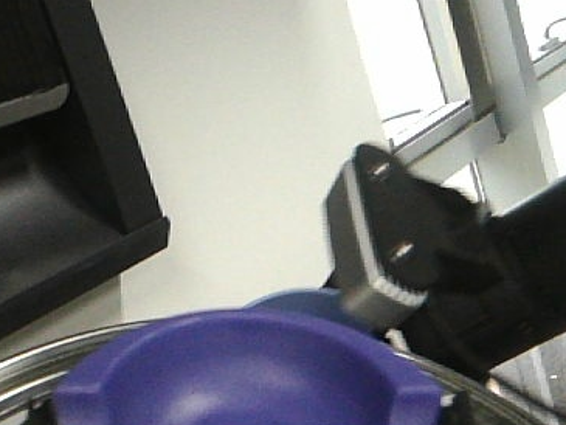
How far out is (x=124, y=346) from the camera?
109 millimetres

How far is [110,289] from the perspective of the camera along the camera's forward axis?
55.7cm

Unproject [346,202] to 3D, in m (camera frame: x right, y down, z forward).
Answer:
(0.025, -0.004, 0.301)

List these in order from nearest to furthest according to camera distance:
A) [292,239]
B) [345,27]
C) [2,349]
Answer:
[2,349], [292,239], [345,27]

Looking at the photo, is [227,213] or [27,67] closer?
[27,67]

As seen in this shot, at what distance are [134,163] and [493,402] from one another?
13.33 inches

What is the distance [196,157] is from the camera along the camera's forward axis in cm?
62.8

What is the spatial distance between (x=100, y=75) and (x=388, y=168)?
250 mm

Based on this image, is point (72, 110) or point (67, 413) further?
point (72, 110)

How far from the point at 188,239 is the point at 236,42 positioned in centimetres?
18.6

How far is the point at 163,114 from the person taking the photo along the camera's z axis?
607 mm

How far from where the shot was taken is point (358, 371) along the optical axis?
0.114m

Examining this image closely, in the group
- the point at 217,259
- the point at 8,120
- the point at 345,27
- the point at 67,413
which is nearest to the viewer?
the point at 67,413

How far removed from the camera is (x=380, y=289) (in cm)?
28.0

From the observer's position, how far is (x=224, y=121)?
25.87 inches

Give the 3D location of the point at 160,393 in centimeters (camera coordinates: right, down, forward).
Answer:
(-1.8, 2.6, 10.9)

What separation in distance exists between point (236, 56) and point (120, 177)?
0.713ft

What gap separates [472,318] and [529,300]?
0.024m

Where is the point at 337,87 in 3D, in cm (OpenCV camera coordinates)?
(5.5, -12.6, 78.0)

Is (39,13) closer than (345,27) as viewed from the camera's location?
Yes

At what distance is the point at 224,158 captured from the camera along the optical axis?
0.652 m

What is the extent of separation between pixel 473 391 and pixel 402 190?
9.1 cm

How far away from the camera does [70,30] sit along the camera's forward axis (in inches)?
18.53
